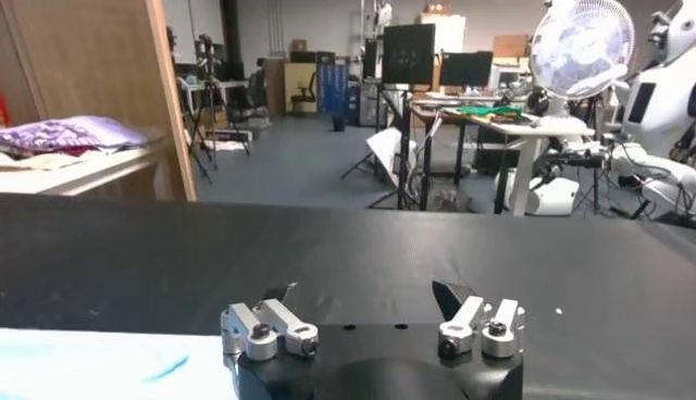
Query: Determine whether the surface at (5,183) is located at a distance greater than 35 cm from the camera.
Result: Yes
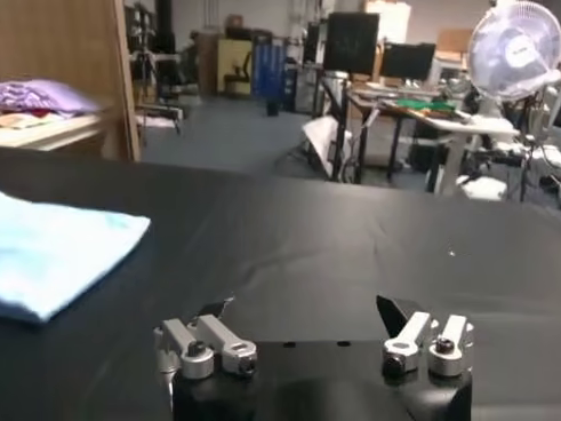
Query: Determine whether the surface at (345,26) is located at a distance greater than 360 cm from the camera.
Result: No
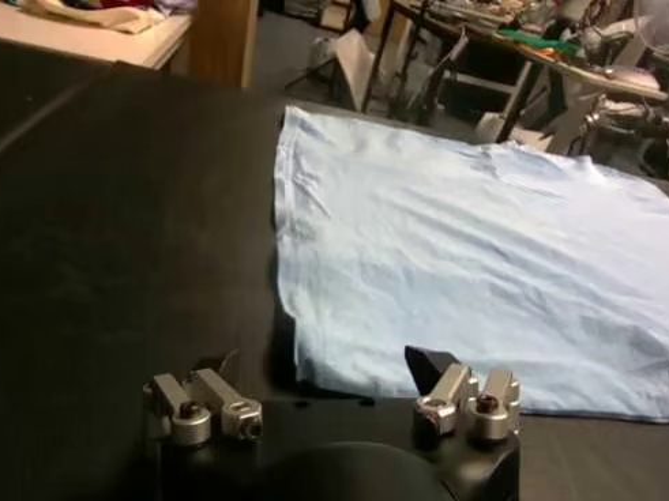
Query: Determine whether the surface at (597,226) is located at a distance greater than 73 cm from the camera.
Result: No
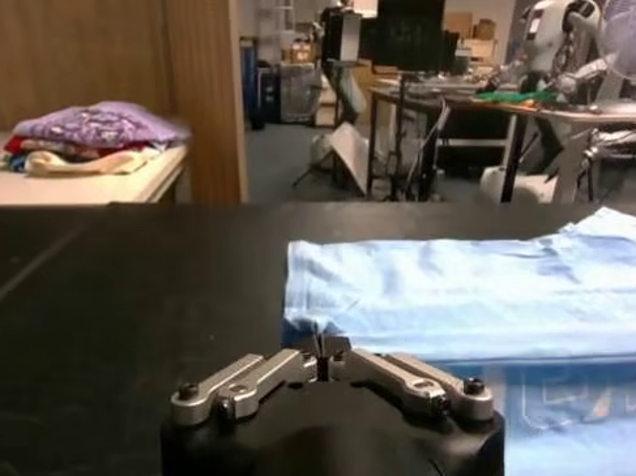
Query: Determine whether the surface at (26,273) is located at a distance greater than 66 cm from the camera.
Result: No
